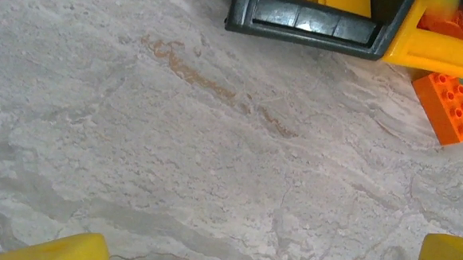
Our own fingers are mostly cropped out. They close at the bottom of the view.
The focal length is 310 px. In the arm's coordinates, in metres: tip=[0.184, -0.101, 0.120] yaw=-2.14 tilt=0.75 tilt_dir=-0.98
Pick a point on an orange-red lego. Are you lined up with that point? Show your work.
Orange-red lego: pixel (450, 107)
Going straight down, the gripper lands at: (201, 227)
Offset right in the picture ≈ 0.202 m
Offset up in the picture ≈ 0.094 m
Picture right, in the arm's axes = (cos(yaw), sin(yaw)) = (cos(-2.14), sin(-2.14)) = (-0.539, -0.842)
Picture up, in the arm's axes = (-sin(yaw), cos(yaw)) = (0.842, -0.539)
Move = offset right · picture right + offset up · picture up = 0.202 · (-0.539, -0.842) + 0.094 · (0.842, -0.539) = (-0.030, -0.221) m
New position = tip + move = (0.184, -0.101) + (-0.030, -0.221) = (0.154, -0.322) m
Distance to move = √((-0.030)² + (-0.221)²) = 0.223 m
Lined up (within 0.02 m)? 0.223 ≥ 0.02, so no
